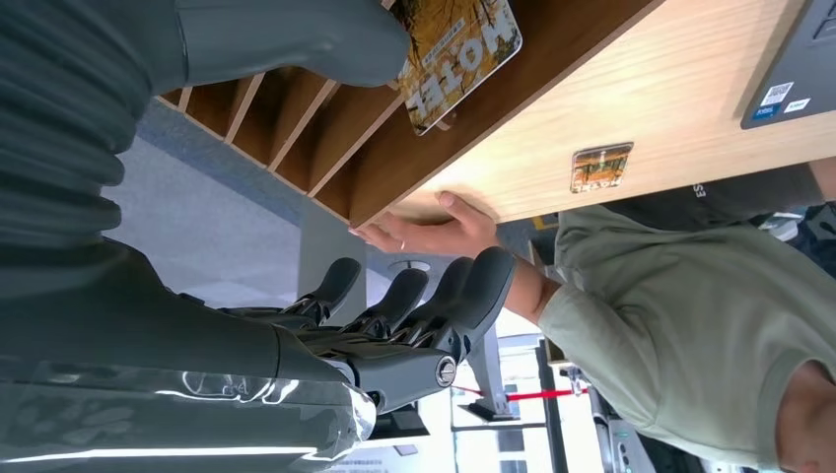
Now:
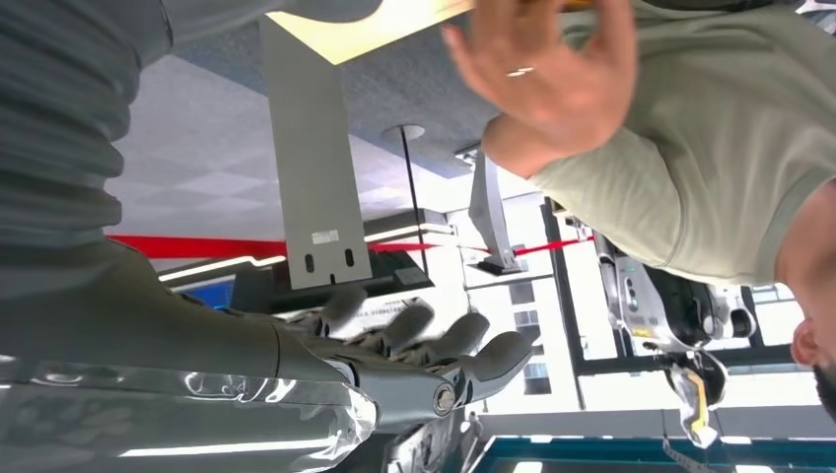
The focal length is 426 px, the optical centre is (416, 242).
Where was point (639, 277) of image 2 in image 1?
[632, 444]
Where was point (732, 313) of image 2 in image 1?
out of view
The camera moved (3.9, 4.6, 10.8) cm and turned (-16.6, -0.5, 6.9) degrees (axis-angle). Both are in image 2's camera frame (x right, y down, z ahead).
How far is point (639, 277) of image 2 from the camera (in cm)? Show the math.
Same point in image 1: (632, 444)
Lens distortion: small
With the camera's turn undone = (632, 444) rotated by (16.6, 0.5, -6.9) degrees = (633, 284)
Disparity in y = 284 - 277 = 7 px, too small to triangulate
Estimated depth ≈ 172.5 cm
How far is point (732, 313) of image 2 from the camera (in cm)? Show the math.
Same point in image 1: out of view, so can't triangulate
Estimated depth ≈ 146.0 cm
